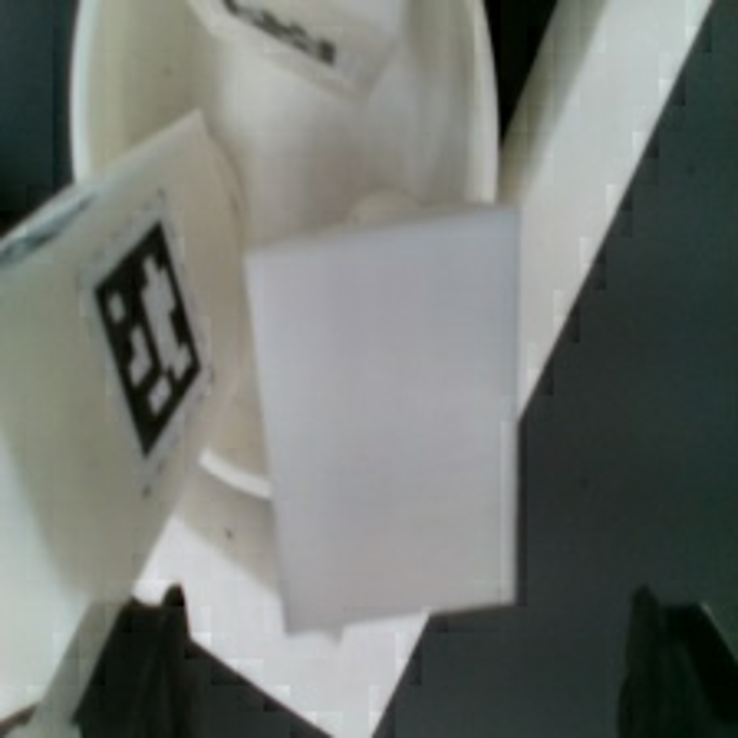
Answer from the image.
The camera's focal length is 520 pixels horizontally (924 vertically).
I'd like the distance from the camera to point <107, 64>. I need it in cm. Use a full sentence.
The camera sees point <107, 64> at a depth of 12.4 cm.
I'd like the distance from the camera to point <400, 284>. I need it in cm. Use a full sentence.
The camera sees point <400, 284> at a depth of 6.7 cm.
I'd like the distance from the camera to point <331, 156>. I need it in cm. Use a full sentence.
The camera sees point <331, 156> at a depth of 14.8 cm.
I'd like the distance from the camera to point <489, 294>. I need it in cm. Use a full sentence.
The camera sees point <489, 294> at a depth of 6.7 cm.
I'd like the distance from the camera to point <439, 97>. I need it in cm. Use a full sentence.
The camera sees point <439, 97> at a depth of 14.1 cm.
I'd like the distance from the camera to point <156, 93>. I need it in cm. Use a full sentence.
The camera sees point <156, 93> at a depth of 13.8 cm.
